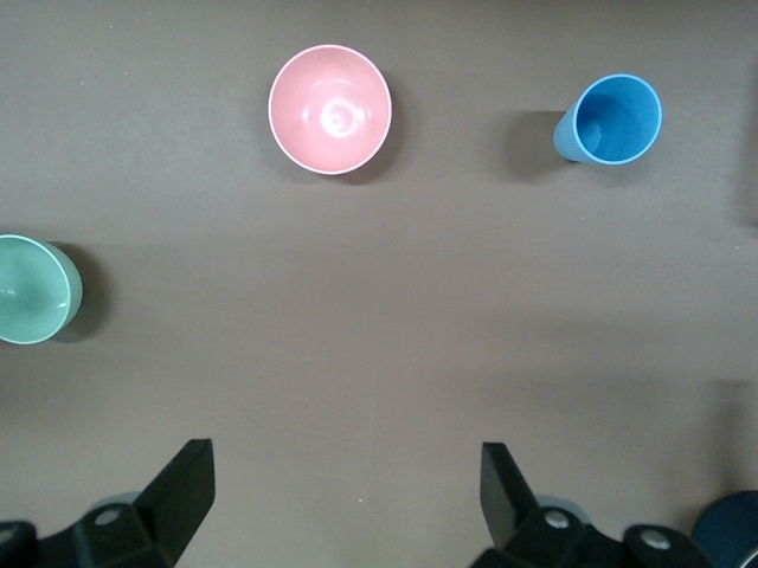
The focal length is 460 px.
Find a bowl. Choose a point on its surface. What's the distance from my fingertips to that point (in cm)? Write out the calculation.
Where the fingertips would meet: pixel (351, 452), depth ≈ 16.4 cm
Bowl: pixel (329, 103), depth ≈ 53.3 cm
Ahead = object depth − fingertip depth = 53.3 − 16.4 = 36.9 cm
Right of the fingertips ≈ -5.0 cm
Down from the fingertips ≈ -27.3 cm
Distance = √(ahead² + right² + down²) = √(36.9² + (-5.0)² + (-27.3)²) = 46.2 cm
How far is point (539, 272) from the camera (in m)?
0.564
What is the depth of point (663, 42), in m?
0.513
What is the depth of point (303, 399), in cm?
61.0
